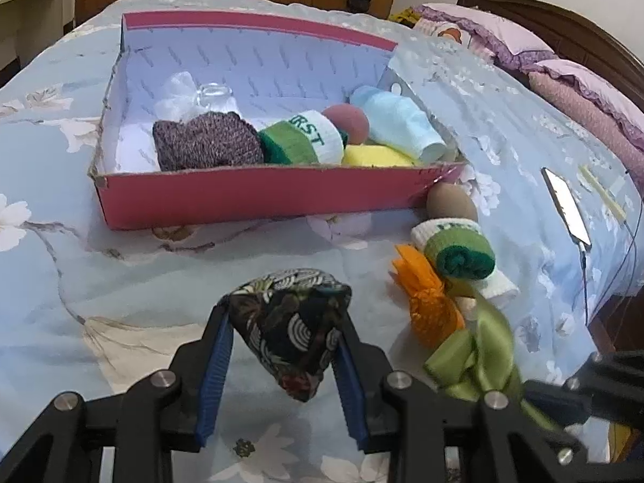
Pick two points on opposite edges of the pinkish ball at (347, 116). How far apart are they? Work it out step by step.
Real size: about 3.9 cm
Edge pixels: (336, 104), (366, 139)
Size in pixels = sqrt((366 - 336)^2 + (139 - 104)^2) = 46 px
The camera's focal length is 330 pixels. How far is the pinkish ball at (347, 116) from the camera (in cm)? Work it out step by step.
Depth = focal length * real size / size in pixels = 330 * 3.9 / 46 = 28.0 cm
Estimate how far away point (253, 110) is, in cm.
30.4
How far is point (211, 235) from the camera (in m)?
0.203
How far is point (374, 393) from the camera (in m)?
0.074
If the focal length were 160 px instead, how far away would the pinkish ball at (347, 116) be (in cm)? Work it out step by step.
Depth = focal length * real size / size in pixels = 160 * 3.9 / 46 = 13.6 cm
